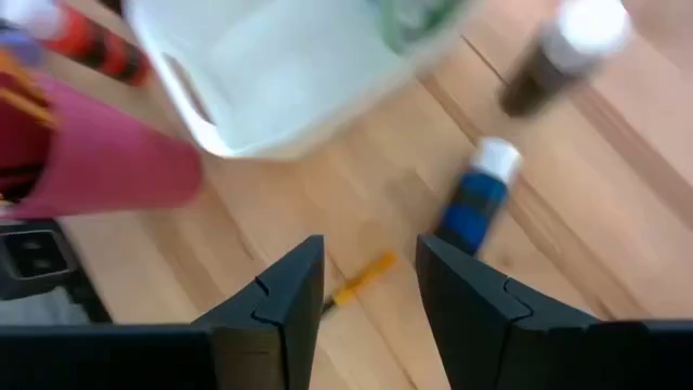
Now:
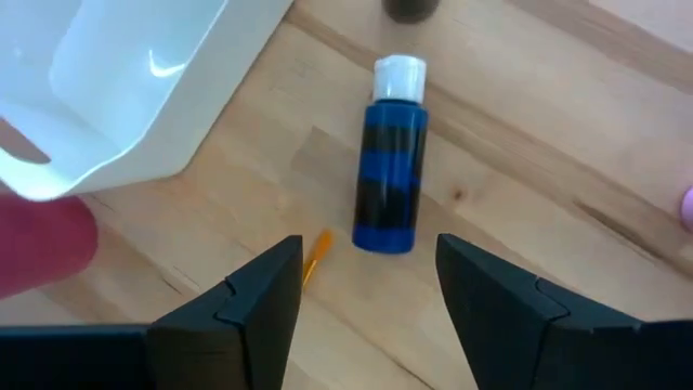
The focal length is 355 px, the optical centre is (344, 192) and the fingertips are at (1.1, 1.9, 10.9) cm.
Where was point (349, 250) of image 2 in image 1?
[407, 274]
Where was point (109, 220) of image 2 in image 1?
[214, 177]
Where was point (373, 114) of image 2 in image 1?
[466, 180]
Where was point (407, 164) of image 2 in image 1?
[478, 225]
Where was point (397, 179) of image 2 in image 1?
[470, 235]
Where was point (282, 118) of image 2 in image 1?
[388, 152]
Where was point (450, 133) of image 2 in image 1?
[519, 215]
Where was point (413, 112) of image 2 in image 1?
[496, 189]
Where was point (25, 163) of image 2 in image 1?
[200, 118]
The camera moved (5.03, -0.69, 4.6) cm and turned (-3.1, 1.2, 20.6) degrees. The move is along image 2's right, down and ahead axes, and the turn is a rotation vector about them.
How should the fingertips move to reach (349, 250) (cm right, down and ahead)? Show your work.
Match in image 1: (407, 274)
Lens distortion: small
Corrected for the turn = (407, 274) rotated by (3.1, -1.2, -20.6) degrees = (420, 229)
Parallax in x = 420 - 349 = 71 px
Pixels from centre = 420 - 344 = 76 px
Depth = (focal length × move right - pixels from centre × move ahead) / parallax = (355 × 5.03 - 76 × 4.6) / 71 = (1785.65 - 349.6) / 71 = 1436.05 / 71 = 20.2 cm
Right of the camera = (x - centre x) × depth / focal length = (349 - 344) × 20.2 / 355 = 0.3 cm
Down from the camera = (y - centre y) × depth / focal length = (250 - 192) × 20.2 / 355 = 3.3 cm
From the fingertips = (right, down, depth) - fingertips = (0.3, 3.3, 20.2) - (1.1, 1.9, 10.9) = (-0.8, 1.4, 9.3) cm
Between the fingers? no
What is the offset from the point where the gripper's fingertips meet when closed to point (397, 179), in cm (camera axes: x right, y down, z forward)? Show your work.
Match in image 1: (470, 235)
Lens distortion: small
Corrected for the turn = (470, 235) rotated by (3.1, -1.2, -20.6) degrees = (465, 171)
Parallax in x = 465 - 397 = 68 px
Pixels from centre = 465 - 344 = 121 px
Depth = (focal length × move right - pixels from centre × move ahead) / parallax = (355 × 5.03 - 121 × 4.6) / 68 = (1785.65 - 556.6) / 68 = 1229.05 / 68 = 18.1 cm
Right of the camera = (x - centre x) × depth / focal length = (397 - 344) × 18.1 / 355 = 2.7 cm
Down from the camera = (y - centre y) × depth / focal length = (179 - 192) × 18.1 / 355 = -0.7 cm
From the fingertips = (right, down, depth) - fingertips = (2.7, -0.7, 18.1) - (1.1, 1.9, 10.9) = (1.6, -2.6, 7.2) cm
Between the fingers? no
